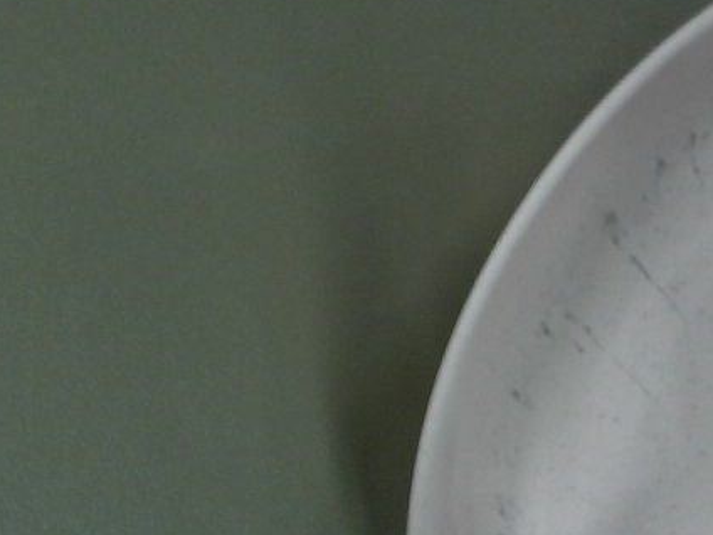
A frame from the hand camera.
Input: Estimate the camera's range to pixel (x=285, y=258).
Output: 6.2 inches
Input: what is distance of pixel (x=263, y=125) to the camera
Output: 6.1 inches
Input: Q: distance between pixel (x=259, y=520) and pixel (x=365, y=411)?
Output: 1.2 inches
Input: depth of pixel (x=259, y=520)
Output: 6.4 inches
Input: How far does pixel (x=365, y=411) lie from the point of view of this shot?
Output: 6.3 inches
Input: In this image, is pixel (x=449, y=39) over 4 inches away from the camera?
Output: yes
Input: How far does pixel (x=345, y=507) lie from the point of view of this shot?
Output: 6.4 inches
Input: Find the depth of pixel (x=254, y=221).
Output: 6.1 inches
